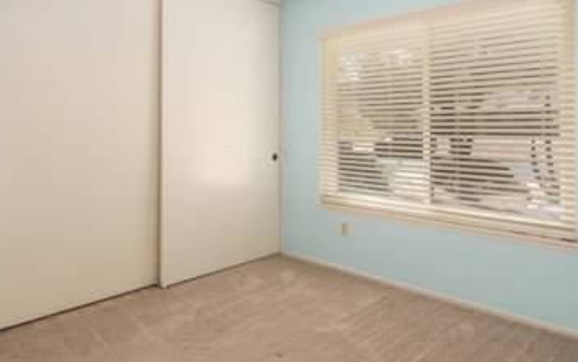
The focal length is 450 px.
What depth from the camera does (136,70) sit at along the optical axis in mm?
3363

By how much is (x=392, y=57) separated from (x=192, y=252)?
7.56 ft

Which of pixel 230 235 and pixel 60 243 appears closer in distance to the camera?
pixel 60 243

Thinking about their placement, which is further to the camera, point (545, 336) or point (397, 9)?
point (397, 9)

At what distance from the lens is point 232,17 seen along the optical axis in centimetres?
395

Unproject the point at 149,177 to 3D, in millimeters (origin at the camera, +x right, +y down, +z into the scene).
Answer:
(-1122, -46, 3550)

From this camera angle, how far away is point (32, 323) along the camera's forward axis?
2.96 metres

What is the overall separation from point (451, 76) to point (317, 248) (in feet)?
6.38

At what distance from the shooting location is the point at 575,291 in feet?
9.29

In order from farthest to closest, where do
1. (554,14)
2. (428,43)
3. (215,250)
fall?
1. (215,250)
2. (428,43)
3. (554,14)

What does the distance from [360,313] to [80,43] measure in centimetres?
270

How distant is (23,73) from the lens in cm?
278

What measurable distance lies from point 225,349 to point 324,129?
2162 millimetres

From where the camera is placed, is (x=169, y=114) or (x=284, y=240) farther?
(x=284, y=240)

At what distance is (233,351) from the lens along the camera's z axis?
2640mm

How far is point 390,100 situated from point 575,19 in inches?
52.7

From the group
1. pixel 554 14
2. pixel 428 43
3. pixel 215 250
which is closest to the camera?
pixel 554 14

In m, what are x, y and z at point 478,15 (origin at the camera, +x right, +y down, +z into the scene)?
(1.30, -1.15, 3.05)

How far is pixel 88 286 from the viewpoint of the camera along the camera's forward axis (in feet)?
10.7

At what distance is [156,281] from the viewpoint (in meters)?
3.67

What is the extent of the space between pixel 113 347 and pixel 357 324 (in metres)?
1.51

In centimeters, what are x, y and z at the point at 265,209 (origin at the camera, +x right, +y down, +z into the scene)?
(-25, 25, 442)

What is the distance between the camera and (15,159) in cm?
282
